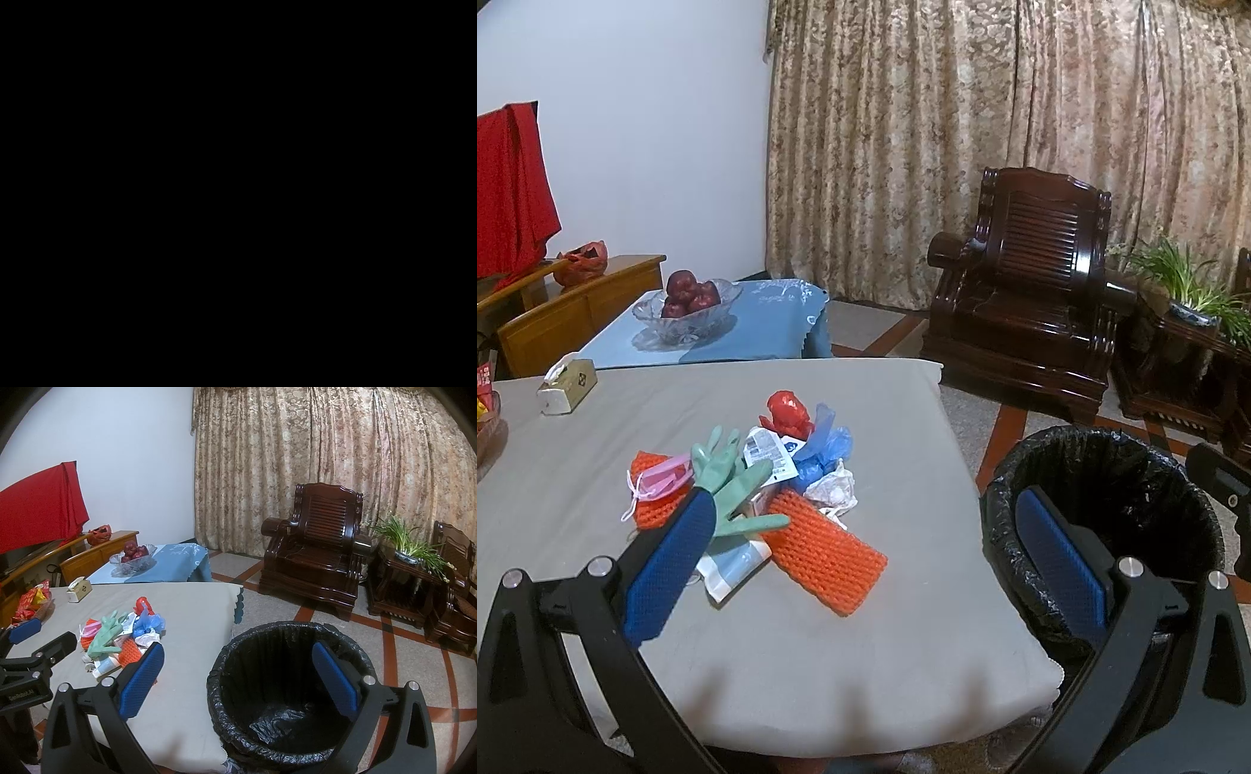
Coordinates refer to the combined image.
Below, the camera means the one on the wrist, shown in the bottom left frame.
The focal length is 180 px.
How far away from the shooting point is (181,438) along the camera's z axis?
1.837 metres

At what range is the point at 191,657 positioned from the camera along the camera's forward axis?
15.43 inches

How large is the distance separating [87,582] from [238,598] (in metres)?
0.704

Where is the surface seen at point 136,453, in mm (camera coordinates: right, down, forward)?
(-1183, -1582, 1428)

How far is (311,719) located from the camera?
0.408 meters

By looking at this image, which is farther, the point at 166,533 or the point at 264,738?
the point at 166,533

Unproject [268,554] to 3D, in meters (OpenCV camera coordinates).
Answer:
(0.234, -0.280, 1.418)

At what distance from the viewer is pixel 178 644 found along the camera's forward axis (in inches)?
16.71

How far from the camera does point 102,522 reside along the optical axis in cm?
142.8

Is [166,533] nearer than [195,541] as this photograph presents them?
Yes

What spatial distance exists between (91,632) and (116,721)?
47.6cm

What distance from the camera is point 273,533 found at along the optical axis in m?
1.351

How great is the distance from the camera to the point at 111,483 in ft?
4.421

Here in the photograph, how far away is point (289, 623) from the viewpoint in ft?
1.428

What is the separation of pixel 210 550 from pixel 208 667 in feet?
8.104

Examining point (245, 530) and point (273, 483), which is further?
point (245, 530)

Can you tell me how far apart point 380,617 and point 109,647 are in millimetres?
1742

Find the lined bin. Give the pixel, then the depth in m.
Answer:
(292,687), 0.466 m
